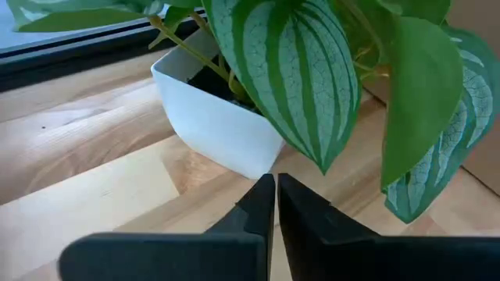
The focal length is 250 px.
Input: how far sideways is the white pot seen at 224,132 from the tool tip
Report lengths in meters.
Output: Left 0.03m
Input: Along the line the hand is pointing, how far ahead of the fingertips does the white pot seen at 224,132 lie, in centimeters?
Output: 4cm
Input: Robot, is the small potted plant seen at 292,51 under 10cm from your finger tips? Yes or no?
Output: Yes
